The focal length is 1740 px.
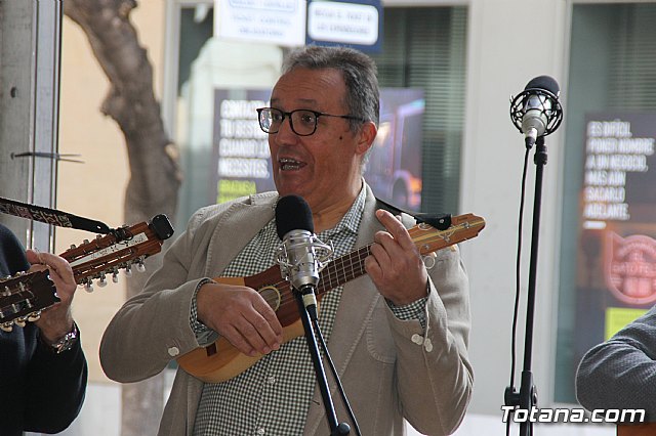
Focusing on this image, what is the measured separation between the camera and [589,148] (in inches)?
425

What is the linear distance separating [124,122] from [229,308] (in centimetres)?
484

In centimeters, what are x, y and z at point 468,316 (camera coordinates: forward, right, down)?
(472, 38, 27)

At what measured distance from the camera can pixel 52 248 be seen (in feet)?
20.6

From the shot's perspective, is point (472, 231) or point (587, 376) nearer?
point (472, 231)

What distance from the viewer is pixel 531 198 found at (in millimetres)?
10455

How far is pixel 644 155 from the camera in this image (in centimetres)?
1061

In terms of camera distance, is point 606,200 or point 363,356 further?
point 606,200

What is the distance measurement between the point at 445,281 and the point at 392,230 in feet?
2.07

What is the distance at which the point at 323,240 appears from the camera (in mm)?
4899

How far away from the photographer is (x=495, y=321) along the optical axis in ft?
35.0

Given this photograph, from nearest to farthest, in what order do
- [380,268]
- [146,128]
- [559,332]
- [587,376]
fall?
[380,268], [587,376], [146,128], [559,332]

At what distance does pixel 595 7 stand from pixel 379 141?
1.59 meters

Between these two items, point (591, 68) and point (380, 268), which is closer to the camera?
point (380, 268)

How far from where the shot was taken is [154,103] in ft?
30.3

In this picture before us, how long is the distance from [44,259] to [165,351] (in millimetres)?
561

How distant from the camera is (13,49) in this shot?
5.95m

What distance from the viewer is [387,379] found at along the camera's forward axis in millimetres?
4532

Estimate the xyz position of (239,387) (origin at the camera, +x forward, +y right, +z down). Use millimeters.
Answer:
(4629, -236, 452)

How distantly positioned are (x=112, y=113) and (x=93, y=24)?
0.55 m

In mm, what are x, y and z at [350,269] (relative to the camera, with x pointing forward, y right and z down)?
(4525, 57, 135)

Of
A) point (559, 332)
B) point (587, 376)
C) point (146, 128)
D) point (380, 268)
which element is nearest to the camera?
point (380, 268)

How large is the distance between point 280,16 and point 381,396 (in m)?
4.89
